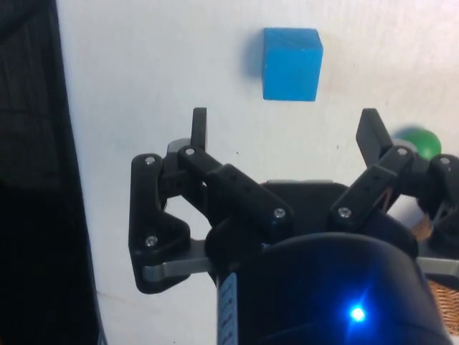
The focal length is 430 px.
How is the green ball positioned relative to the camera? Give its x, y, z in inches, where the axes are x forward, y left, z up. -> [17.7, -7.9, 1.5]
